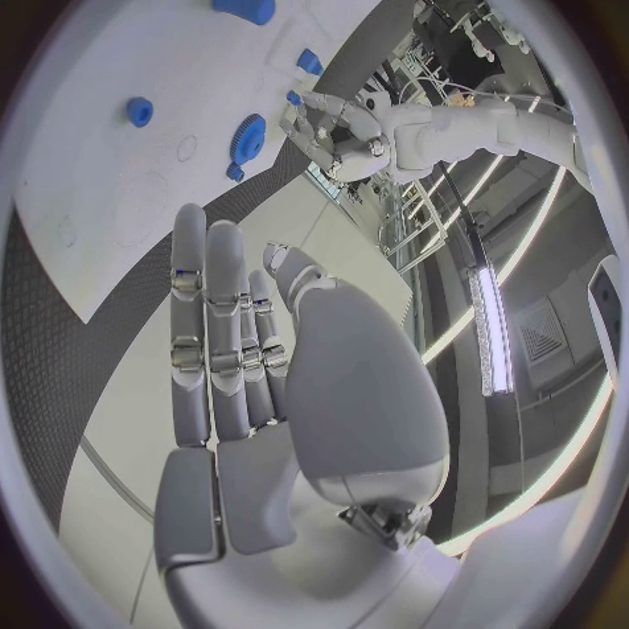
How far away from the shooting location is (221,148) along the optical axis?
0.518ft

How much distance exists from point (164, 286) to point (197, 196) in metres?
0.14

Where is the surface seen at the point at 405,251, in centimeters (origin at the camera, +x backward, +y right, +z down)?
(-254.1, 143.6, -79.1)

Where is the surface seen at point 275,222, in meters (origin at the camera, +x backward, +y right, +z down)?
(-0.982, -0.229, -0.436)

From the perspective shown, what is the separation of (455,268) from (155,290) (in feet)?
9.94

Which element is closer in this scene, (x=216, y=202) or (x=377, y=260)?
(x=216, y=202)

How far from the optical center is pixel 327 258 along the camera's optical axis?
1.13 m

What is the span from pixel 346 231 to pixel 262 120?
1041 mm

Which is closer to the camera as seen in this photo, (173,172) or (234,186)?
(173,172)

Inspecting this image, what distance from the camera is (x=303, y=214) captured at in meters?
1.06

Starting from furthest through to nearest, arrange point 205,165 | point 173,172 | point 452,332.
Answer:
point 452,332
point 205,165
point 173,172

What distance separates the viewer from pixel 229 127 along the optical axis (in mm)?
142

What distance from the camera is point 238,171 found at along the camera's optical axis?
205mm

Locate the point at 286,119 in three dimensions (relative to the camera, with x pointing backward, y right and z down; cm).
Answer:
(-22.6, -4.5, -26.2)

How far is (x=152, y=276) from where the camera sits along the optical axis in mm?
181

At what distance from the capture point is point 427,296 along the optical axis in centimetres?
237.1

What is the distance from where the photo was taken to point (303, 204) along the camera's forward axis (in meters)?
1.05

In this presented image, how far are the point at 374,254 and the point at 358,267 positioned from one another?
15.2 cm

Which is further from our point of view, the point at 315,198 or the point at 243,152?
the point at 315,198

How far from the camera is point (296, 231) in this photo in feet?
3.45

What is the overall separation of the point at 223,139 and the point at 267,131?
98 mm

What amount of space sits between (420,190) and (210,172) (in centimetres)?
131.3

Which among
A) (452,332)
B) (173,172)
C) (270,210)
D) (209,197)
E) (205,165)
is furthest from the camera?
(452,332)
